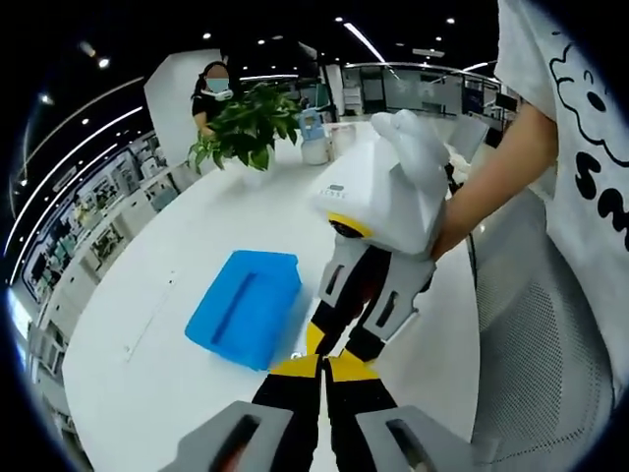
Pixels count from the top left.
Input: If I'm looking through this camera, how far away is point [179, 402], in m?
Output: 0.192 metres.
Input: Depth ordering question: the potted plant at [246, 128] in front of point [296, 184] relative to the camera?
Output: Yep.
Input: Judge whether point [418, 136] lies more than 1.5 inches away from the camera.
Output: Yep.
